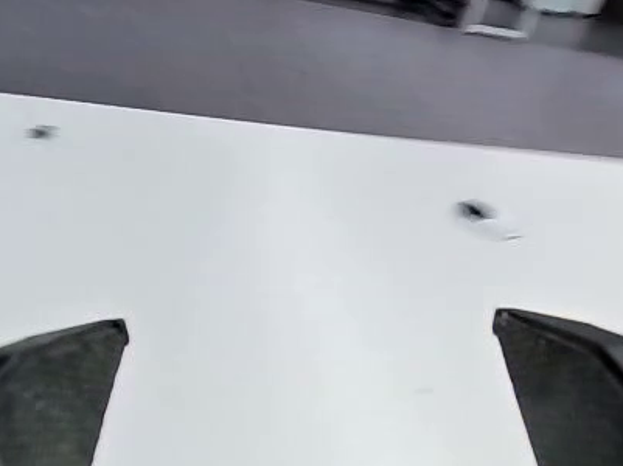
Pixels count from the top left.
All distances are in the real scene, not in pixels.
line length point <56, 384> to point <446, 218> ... 42.7 cm
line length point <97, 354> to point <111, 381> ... 0.8 cm
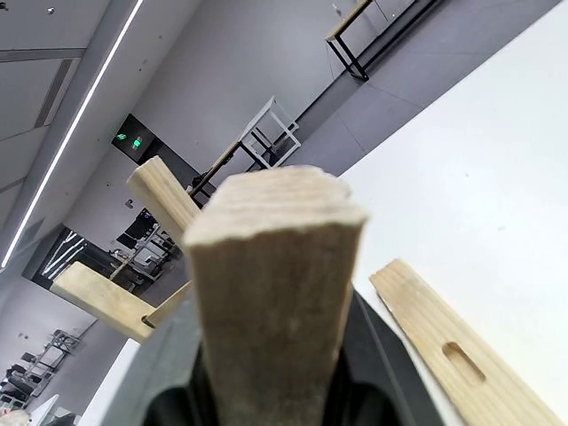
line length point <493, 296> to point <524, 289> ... 1.8 cm
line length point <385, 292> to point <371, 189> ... 17.8 cm
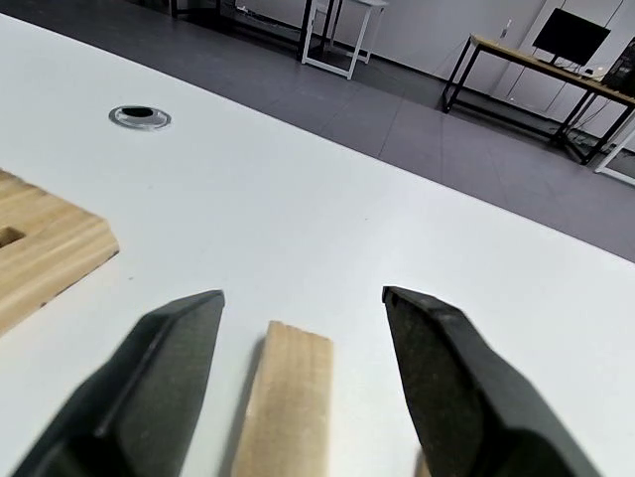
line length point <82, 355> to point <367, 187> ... 25.1 cm
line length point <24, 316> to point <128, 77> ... 31.0 cm
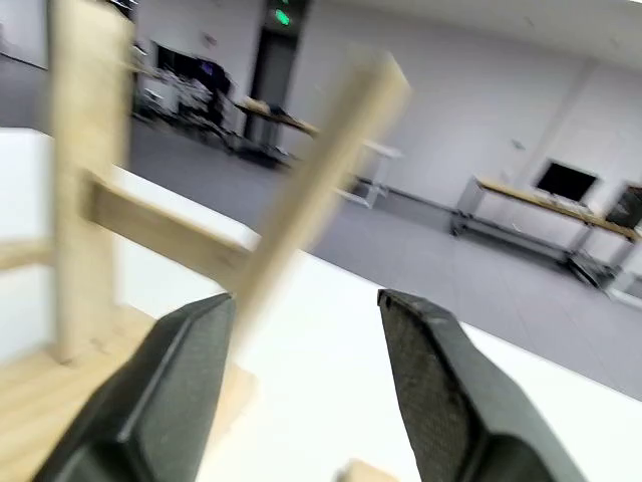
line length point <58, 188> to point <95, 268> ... 5.6 cm
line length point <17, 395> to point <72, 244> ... 10.6 cm
